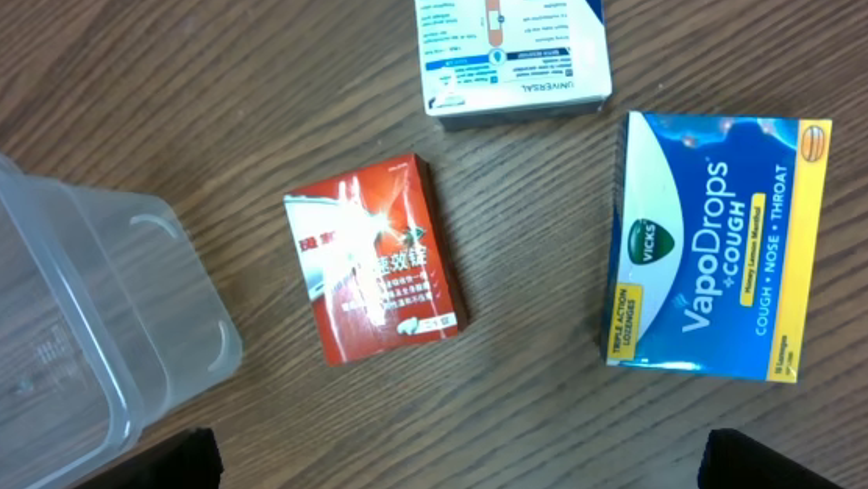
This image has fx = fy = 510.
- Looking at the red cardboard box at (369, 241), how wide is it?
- The true width of the red cardboard box at (369, 241) is 6.9 cm.
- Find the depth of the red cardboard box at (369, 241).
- The red cardboard box at (369, 241) is at a depth of 23.8 cm.
